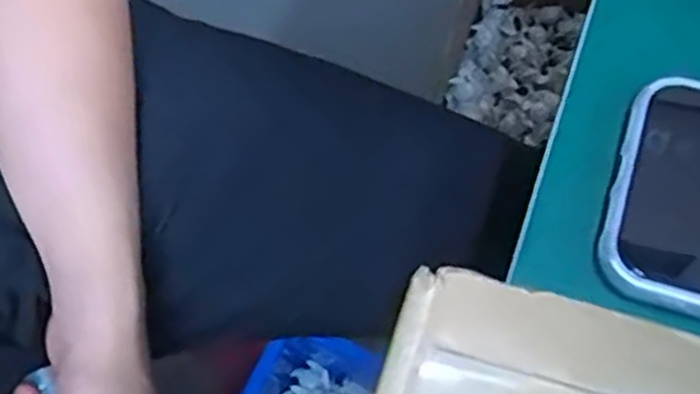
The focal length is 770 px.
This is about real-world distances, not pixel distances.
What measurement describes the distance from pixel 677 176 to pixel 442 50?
0.713m

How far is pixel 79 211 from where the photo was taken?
15.34 inches

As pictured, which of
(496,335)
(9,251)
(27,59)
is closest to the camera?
(496,335)

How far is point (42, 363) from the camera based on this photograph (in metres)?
0.424

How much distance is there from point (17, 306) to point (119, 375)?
0.239ft

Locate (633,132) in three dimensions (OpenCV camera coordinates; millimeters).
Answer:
(98, -22, 263)

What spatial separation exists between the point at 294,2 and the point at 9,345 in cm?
100.0

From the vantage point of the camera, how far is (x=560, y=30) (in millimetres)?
1052

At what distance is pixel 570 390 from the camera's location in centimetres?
23.4

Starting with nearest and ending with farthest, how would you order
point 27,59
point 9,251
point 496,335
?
point 496,335
point 27,59
point 9,251

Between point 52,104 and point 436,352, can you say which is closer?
point 436,352

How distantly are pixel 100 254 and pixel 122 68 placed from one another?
3.83 inches

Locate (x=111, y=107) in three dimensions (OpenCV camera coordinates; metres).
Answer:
(-0.122, -0.046, 0.401)

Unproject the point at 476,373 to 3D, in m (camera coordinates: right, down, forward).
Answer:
(0.040, 0.055, 0.237)

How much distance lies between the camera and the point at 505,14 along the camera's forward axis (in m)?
1.060

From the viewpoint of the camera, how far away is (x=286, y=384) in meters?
0.918

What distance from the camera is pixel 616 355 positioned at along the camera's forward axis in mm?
225

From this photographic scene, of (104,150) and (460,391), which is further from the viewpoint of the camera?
(104,150)

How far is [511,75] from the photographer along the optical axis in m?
1.020

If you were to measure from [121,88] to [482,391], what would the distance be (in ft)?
0.854

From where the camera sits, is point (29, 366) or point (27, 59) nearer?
point (27, 59)

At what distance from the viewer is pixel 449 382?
23.7 centimetres

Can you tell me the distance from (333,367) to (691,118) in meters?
0.622
